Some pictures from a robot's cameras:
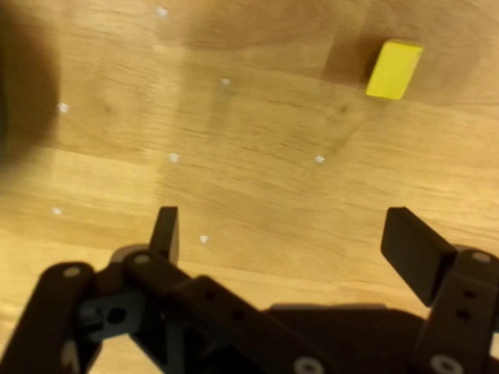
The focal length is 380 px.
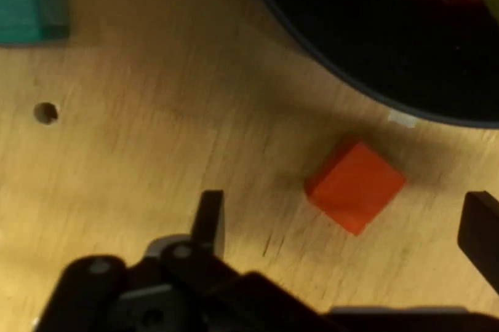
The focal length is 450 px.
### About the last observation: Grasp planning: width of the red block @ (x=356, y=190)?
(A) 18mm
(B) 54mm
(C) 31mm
C

